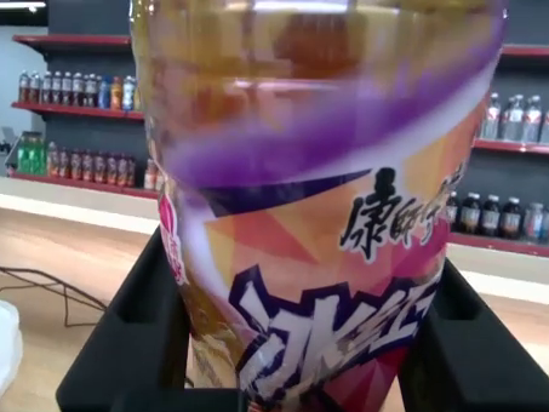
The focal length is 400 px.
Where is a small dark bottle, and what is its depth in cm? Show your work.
Position in the image: (490, 218)
Opposite edges: (488, 236), (493, 195)
Span in the image = sqrt((493 - 488)^2 + (236 - 195)^2) = 41 px
True span: about 17.4 cm
Depth = focal length * true span / span in the image = 400 * 17.4 / 41 = 169.8 cm
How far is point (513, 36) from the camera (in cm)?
168.0
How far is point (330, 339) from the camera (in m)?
0.074
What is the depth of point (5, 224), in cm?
68.5
